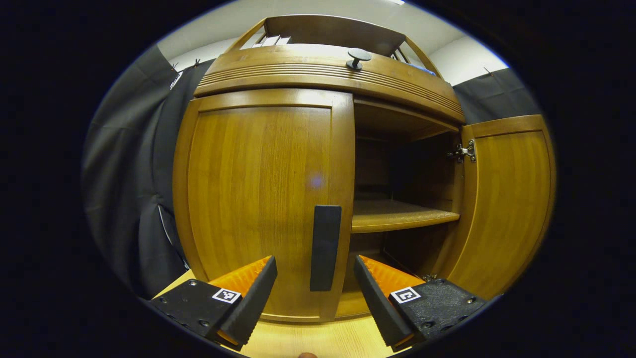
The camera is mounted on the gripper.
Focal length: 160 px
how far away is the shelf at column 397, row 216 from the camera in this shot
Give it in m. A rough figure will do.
0.27 metres.
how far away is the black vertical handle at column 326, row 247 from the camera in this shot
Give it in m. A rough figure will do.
0.17 metres.
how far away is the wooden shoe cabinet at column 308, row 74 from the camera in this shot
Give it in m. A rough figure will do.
0.19 metres.
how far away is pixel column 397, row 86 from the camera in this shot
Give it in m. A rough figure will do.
0.20 metres.
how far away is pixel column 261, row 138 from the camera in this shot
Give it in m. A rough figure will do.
0.19 metres.
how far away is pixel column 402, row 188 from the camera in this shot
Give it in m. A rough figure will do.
0.49 metres.
